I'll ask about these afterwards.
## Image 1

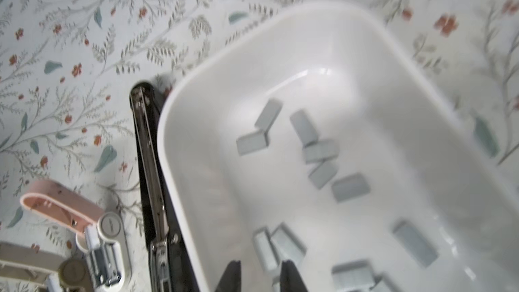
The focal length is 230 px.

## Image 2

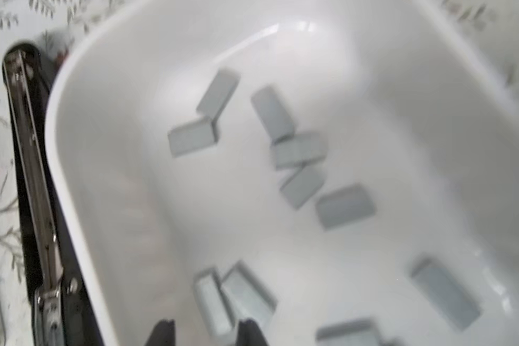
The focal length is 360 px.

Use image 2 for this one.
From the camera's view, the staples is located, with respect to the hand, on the right.
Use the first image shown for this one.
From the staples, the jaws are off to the left as seen in the photo.
